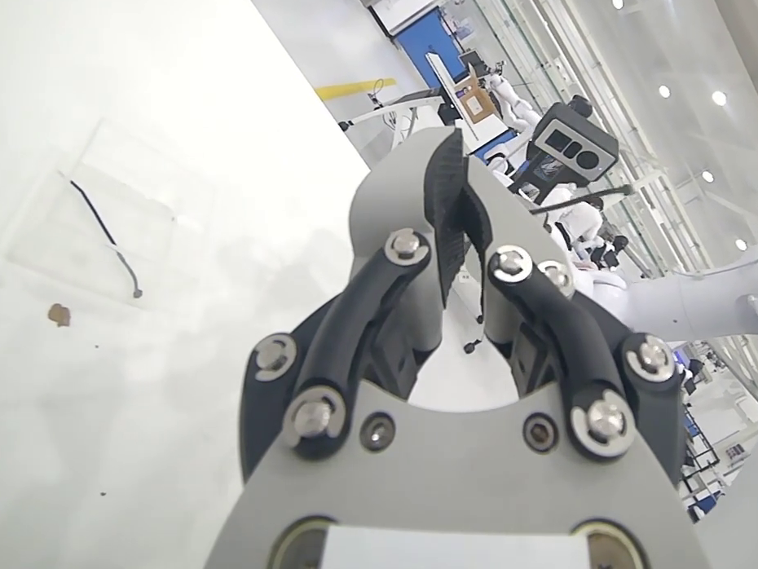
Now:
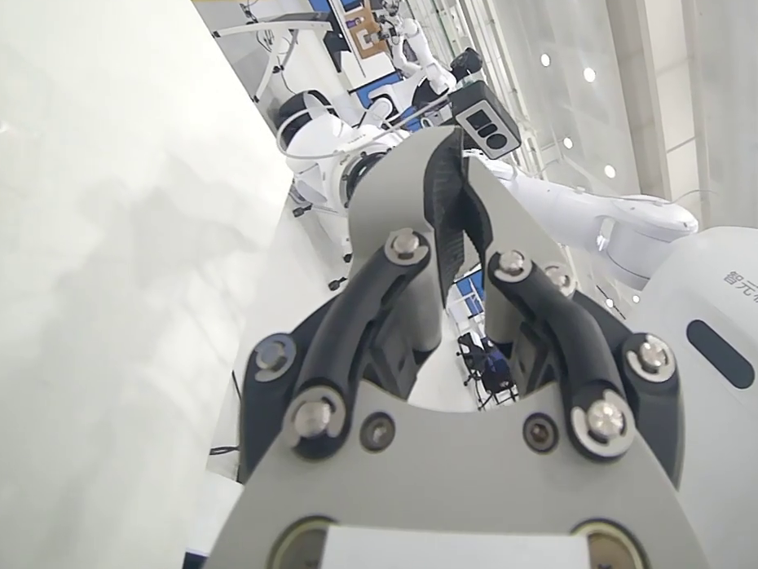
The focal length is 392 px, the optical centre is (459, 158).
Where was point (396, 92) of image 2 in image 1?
[509, 149]
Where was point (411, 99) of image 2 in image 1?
[525, 155]
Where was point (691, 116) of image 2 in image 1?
out of view
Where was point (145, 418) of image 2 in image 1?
hidden
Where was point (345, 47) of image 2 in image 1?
[457, 116]
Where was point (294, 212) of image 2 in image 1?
hidden
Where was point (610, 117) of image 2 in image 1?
[757, 142]
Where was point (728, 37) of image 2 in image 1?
out of view
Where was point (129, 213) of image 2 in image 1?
[272, 286]
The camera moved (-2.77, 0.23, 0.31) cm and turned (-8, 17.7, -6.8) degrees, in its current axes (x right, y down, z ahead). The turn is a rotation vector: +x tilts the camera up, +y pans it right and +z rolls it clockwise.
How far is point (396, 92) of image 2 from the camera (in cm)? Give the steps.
Same point in image 1: (509, 149)
Lens distortion: small
With the camera's turn undone = (509, 149) rotated by (8, -17.7, 6.8) degrees = (391, 92)
Parallax in x = 391 - 396 = -5 px, too small to triangulate
Estimated depth ≈ 295.2 cm
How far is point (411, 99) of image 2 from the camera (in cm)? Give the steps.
Same point in image 1: (525, 155)
Lens distortion: small
With the camera's turn undone = (525, 155) rotated by (8, -17.7, 6.8) degrees = (406, 100)
Parallax in x = 406 - 411 = -5 px, too small to triangulate
Estimated depth ≈ 293.5 cm
